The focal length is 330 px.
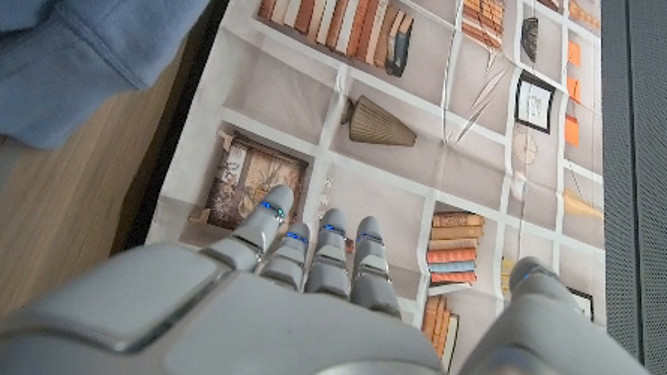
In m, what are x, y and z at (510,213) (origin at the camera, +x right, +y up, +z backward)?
(0.340, -0.046, -0.592)

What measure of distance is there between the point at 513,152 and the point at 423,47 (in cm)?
25.8

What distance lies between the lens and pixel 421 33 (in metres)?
0.63

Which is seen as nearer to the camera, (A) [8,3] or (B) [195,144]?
(A) [8,3]

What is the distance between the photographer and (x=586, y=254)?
2.007 ft

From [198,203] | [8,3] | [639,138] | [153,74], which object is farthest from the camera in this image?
[639,138]

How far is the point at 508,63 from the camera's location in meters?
0.67

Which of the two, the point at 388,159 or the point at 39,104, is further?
the point at 388,159

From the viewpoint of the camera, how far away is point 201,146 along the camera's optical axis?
48.3 centimetres

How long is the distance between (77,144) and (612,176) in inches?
67.14

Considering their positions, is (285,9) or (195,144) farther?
(285,9)

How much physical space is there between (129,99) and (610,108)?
1812 millimetres

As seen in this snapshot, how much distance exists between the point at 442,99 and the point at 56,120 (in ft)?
1.77

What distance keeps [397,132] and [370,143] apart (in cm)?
5.2

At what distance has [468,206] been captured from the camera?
578mm

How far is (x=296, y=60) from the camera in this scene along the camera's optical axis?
0.54m

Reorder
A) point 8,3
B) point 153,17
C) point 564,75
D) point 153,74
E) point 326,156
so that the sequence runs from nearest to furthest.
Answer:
point 8,3 → point 153,17 → point 153,74 → point 326,156 → point 564,75

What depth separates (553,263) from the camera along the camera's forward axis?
59.0 cm

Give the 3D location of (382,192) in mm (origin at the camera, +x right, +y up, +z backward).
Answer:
(85, -9, -548)

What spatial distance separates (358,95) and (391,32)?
143mm

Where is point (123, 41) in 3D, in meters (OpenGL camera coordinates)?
(-0.115, 0.075, -0.214)

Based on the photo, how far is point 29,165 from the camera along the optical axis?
276mm

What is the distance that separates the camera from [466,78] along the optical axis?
63.6 cm
